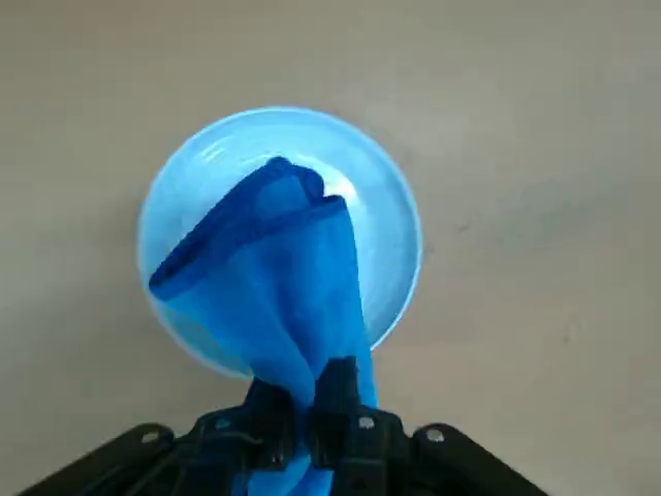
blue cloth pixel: 274,280
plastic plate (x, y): 388,222
